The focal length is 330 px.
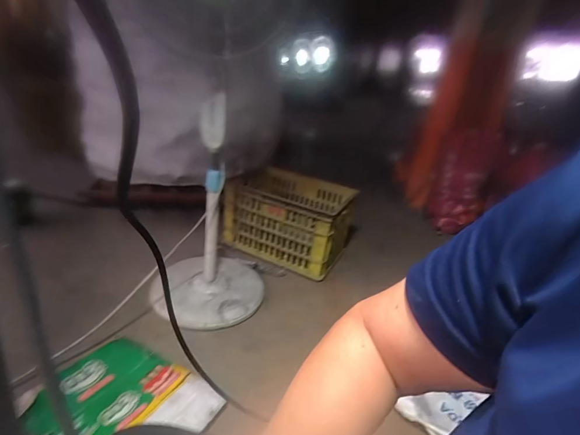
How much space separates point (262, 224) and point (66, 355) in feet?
2.335

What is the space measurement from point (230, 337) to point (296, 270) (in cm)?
40.7

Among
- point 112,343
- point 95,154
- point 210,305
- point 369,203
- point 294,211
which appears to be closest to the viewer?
point 112,343

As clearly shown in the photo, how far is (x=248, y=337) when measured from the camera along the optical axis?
0.970 meters

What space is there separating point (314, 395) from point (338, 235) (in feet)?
3.806

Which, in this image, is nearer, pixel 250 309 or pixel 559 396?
pixel 559 396

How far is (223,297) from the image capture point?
107.3 cm

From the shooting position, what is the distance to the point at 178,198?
4.664 ft

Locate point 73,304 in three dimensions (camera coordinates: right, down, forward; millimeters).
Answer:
(-706, 285, 1076)

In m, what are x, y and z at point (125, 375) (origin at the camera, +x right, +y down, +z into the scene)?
(-0.397, 0.383, 0.796)

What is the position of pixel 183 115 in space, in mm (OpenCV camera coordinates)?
(-381, -365, 1179)

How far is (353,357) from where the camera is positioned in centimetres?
27.0

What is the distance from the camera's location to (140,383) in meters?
0.783

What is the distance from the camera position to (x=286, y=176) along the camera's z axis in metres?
1.480

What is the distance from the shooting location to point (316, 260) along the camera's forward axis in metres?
1.216

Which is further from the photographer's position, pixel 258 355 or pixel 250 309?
pixel 250 309

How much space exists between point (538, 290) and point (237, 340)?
89.4cm

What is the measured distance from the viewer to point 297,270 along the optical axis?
1285 millimetres

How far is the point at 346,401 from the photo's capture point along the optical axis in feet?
0.803

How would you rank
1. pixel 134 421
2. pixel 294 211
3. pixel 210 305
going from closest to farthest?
pixel 134 421
pixel 210 305
pixel 294 211

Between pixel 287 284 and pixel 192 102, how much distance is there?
716 mm

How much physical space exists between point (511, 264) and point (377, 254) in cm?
184.7

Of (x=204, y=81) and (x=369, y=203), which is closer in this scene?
(x=204, y=81)
